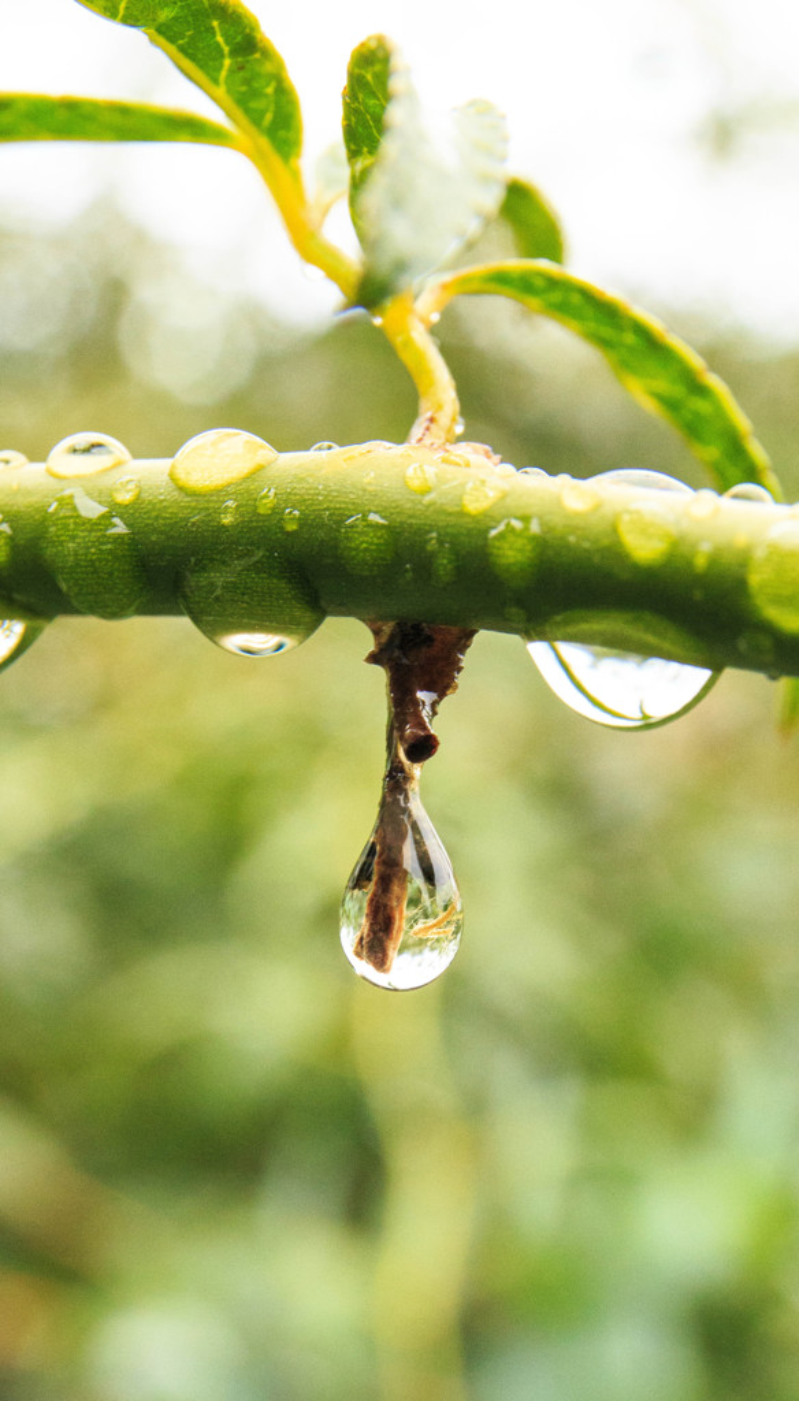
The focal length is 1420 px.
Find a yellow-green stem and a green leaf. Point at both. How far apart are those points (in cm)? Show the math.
Yellow-green stem: pixel (423, 371), depth ≈ 3.9 cm
Green leaf: pixel (632, 360), depth ≈ 4.3 cm
Gap across the image ≈ 0.7 cm
Depth gap = 4.3 - 3.9 = 0.4 cm
Distance = √(gap across the image² + depth gap²) = √(0.7² + 0.4²) = 0.8 cm
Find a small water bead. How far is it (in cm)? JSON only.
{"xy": [402, 906], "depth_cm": 3.8}
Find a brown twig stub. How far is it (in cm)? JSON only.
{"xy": [407, 751], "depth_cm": 3.7}
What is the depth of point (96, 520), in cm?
3.4
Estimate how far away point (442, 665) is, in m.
0.036
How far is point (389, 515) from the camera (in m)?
0.032
